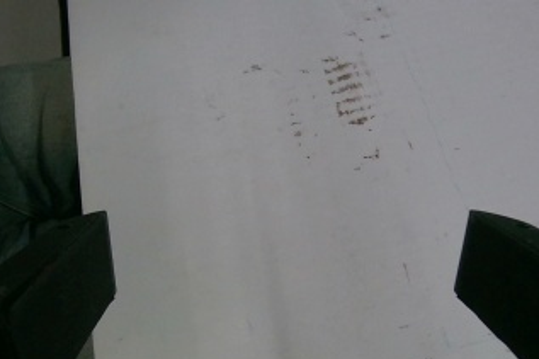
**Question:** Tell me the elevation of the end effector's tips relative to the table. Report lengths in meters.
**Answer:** 0.173 metres

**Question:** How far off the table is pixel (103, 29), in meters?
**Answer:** 0.000 metres

